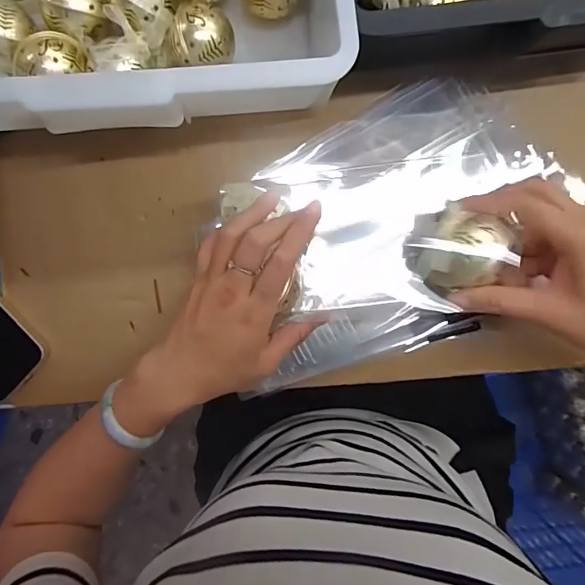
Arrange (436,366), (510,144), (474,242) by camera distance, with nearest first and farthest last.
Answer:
(474,242) → (510,144) → (436,366)

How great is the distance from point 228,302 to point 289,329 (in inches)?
2.28

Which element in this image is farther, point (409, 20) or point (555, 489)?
point (555, 489)

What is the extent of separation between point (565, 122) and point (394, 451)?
0.314 metres

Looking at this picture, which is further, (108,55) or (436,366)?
(436,366)

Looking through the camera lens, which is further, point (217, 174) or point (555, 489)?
point (555, 489)

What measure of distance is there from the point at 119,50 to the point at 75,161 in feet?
0.384

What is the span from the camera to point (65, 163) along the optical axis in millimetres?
380

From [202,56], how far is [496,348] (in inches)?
13.66

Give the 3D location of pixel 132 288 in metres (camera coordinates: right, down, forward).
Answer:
(-0.150, -0.004, 0.390)

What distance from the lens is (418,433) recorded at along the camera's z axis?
1.636ft

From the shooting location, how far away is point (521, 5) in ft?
0.972

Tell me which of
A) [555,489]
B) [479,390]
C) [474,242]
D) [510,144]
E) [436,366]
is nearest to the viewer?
[474,242]

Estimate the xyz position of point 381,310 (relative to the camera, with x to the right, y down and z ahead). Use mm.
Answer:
(71, 14, 383)

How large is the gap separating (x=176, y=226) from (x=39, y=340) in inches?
6.53

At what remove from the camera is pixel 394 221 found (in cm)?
35.9

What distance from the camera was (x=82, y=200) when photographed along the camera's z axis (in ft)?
1.261

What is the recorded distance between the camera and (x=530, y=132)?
374 millimetres

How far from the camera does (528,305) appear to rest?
0.329 metres

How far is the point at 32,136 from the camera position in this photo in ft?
1.236

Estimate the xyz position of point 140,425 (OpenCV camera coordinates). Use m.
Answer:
(-0.115, 0.098, 0.321)

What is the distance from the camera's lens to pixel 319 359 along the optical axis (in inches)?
15.18

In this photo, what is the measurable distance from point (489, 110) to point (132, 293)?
339mm
